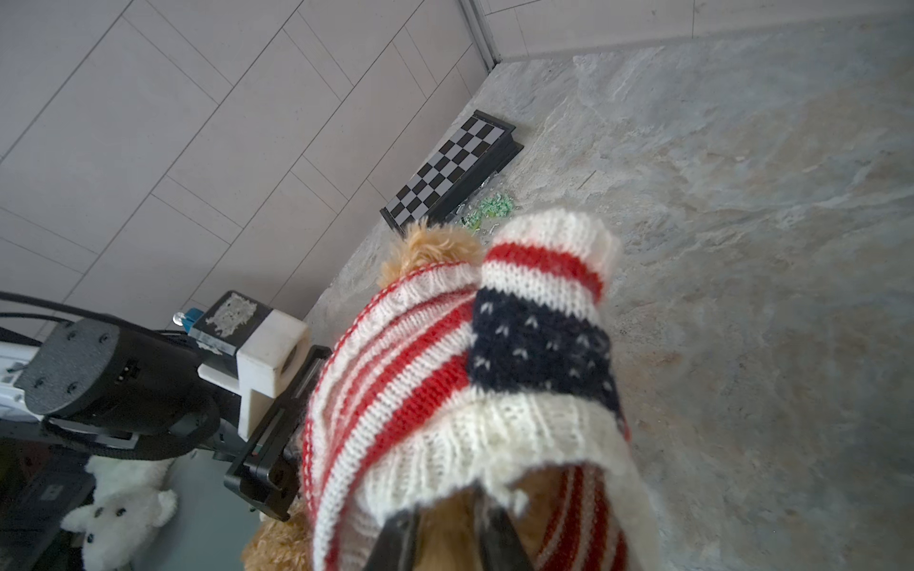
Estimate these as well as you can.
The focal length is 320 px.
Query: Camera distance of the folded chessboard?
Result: Depth: 22.1 inches.
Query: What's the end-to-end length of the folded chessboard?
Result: My estimate is 9.5 inches.
